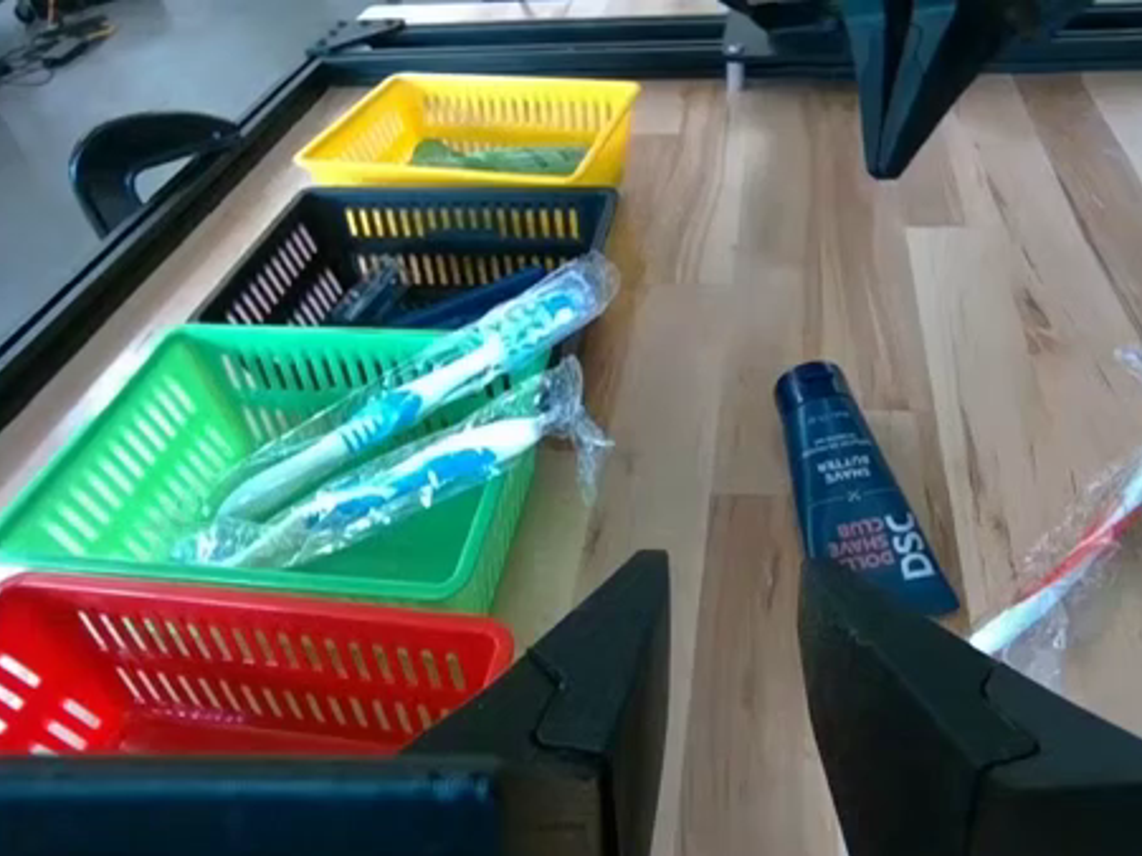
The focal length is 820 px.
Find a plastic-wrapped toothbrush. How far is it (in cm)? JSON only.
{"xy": [530, 325], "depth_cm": 27.2}
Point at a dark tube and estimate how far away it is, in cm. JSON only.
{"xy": [862, 528], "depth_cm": 27.8}
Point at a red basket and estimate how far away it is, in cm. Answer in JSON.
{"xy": [94, 667], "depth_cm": 24.1}
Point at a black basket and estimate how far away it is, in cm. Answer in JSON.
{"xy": [462, 236], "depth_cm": 38.9}
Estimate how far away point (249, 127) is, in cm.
53.2
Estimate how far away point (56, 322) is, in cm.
39.1
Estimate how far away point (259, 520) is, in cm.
28.0
